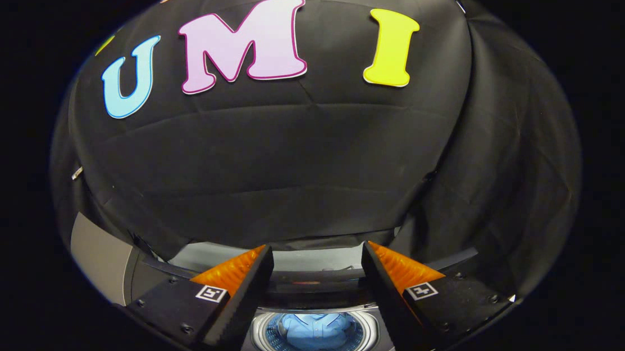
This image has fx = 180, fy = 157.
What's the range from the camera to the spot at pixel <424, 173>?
66.2 cm

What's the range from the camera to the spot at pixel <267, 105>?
44.6 cm

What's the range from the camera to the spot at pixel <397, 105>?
47.5 cm

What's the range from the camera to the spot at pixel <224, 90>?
39.7 cm

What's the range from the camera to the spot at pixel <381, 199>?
72.4 cm

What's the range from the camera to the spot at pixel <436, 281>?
6.6 cm

